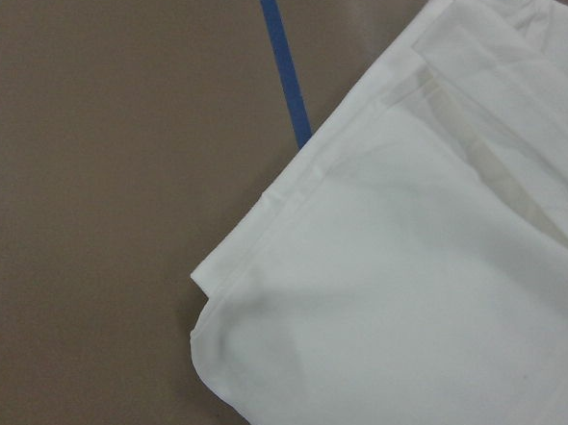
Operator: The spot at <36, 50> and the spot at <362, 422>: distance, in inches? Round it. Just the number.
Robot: 12
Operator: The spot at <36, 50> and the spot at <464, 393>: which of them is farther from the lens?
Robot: spot at <36, 50>
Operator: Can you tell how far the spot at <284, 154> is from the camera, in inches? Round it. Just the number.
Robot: 11
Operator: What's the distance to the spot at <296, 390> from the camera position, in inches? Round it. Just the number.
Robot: 9
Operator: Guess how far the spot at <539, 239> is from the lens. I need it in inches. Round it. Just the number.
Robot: 10
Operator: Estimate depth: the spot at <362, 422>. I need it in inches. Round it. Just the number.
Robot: 9
